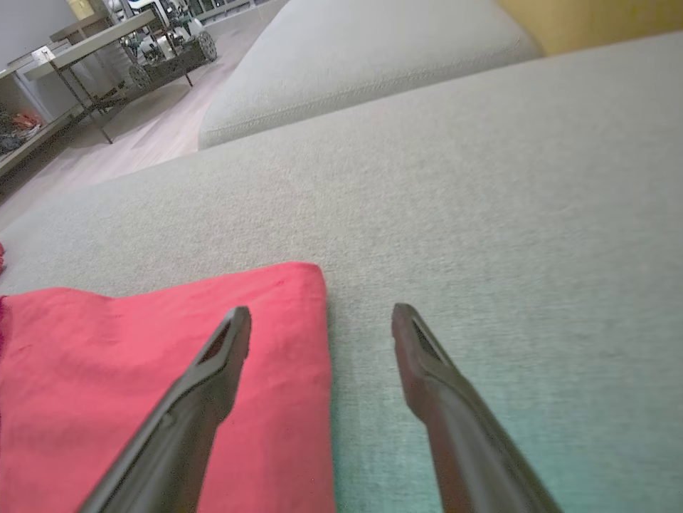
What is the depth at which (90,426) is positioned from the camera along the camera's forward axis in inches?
4.87

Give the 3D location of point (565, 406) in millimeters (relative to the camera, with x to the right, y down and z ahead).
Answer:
(80, 53, 125)

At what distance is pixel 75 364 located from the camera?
13.8 cm

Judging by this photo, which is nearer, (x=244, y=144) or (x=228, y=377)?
(x=228, y=377)

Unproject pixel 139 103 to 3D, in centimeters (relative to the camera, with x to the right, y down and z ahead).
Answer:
(-146.0, -110.3, 249.3)

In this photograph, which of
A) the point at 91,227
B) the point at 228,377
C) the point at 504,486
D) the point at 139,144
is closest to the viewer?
the point at 504,486

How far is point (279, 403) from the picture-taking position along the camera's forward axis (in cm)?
12.1

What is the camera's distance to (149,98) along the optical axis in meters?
2.48

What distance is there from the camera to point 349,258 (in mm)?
200

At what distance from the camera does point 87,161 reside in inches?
73.20

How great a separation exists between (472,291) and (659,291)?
0.07m

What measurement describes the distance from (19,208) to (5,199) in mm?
317

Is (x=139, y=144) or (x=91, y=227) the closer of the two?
(x=91, y=227)

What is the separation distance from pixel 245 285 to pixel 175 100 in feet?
8.31

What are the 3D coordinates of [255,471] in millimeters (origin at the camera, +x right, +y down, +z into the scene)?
(-27, 68, 104)

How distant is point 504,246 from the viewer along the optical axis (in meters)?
0.18

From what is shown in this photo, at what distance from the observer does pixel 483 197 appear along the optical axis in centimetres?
20.8

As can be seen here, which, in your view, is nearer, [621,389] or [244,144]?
[621,389]

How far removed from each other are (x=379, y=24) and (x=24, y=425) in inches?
28.10

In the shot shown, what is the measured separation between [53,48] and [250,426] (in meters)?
3.48

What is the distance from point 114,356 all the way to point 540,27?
25.98 inches

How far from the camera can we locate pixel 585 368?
132 mm

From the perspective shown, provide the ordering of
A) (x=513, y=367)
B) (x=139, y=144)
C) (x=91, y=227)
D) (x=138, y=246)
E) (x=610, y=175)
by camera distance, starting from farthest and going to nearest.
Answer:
1. (x=139, y=144)
2. (x=91, y=227)
3. (x=138, y=246)
4. (x=610, y=175)
5. (x=513, y=367)
